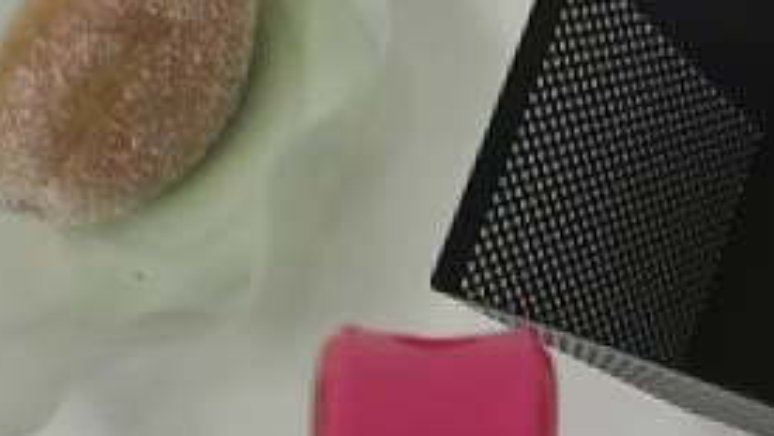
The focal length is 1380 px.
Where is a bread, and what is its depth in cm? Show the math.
Position in the image: (122, 66)
Edge pixels: (27, 2), (227, 122)
Size in the image = √((227 - 27)² + (122 - 2)²) = 233 px
Real size ≈ 6.5 cm
Depth = focal length · real size / size in the image = 1380 · 6.5 / 233 = 38.5 cm
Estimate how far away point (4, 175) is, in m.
0.403
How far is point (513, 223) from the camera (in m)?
0.250
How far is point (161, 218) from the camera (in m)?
0.429
